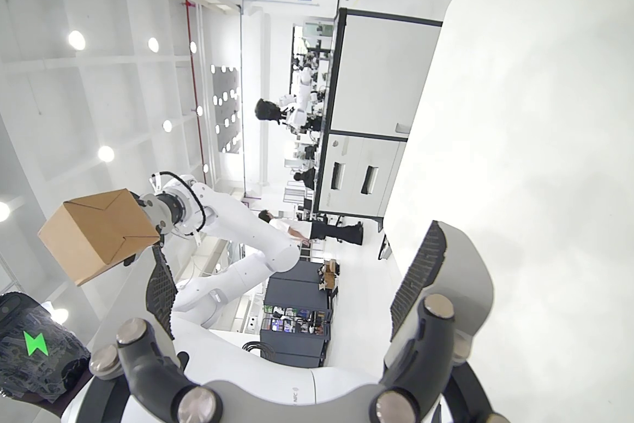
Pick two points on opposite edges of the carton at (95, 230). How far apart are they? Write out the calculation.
True span ≈ 8.5 cm
Opposite edges: (77, 198), (115, 265)
Apparent span = √((115 - 77)² + (265 - 198)²) = 77 px
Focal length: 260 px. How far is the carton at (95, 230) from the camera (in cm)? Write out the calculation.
Distance from the camera = focal length · true span / apparent span = 260 · 8.5 / 77 = 28.7 cm
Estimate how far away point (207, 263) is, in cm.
605.6
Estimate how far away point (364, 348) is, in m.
2.83
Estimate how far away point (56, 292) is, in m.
3.16
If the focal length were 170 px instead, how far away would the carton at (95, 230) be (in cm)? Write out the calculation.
Distance from the camera = focal length · true span / apparent span = 170 · 8.5 / 77 = 18.8 cm
